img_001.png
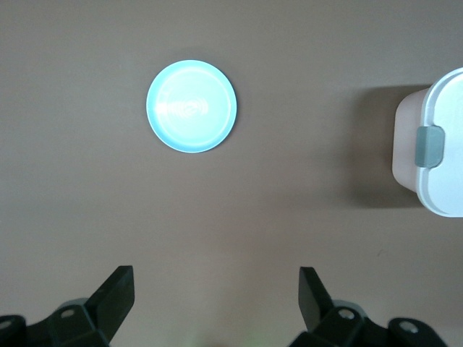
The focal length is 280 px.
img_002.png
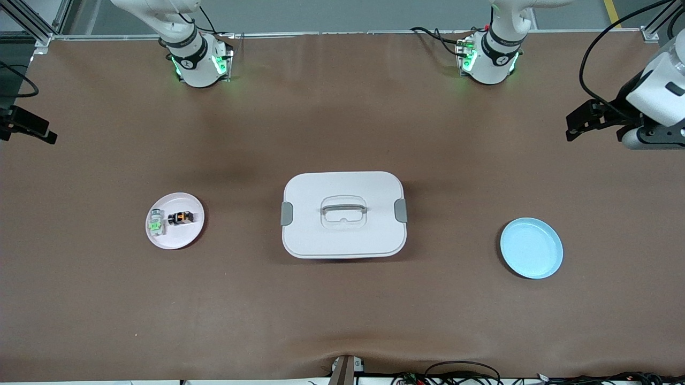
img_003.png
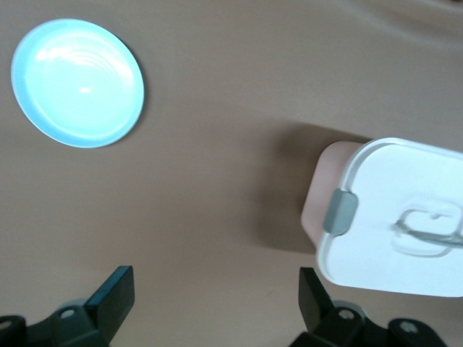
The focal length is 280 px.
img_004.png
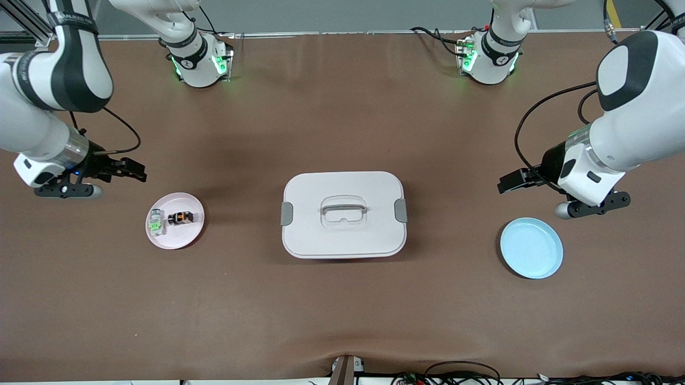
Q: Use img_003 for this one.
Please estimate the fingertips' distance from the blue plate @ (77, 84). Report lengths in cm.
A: It measures 41.1 cm.
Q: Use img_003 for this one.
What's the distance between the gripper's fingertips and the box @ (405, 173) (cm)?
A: About 35.0 cm straight-line.
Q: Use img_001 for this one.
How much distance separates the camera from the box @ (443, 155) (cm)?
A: I'd say 43.9 cm.
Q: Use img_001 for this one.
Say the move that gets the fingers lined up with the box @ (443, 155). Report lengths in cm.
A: About 34.0 cm right and 7.1 cm up.
